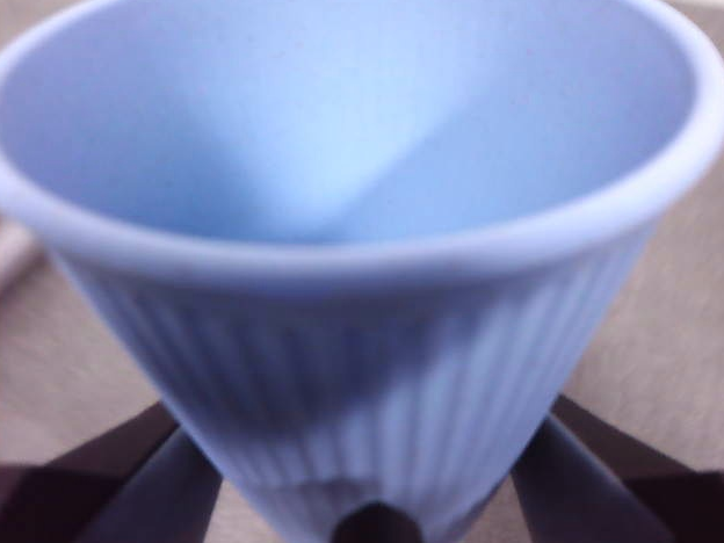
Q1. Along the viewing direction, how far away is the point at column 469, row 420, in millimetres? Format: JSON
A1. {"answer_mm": 66}

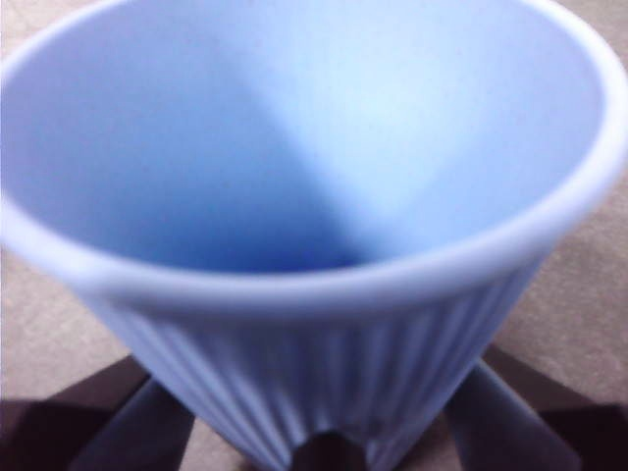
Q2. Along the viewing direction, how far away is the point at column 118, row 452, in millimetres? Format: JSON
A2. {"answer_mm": 78}

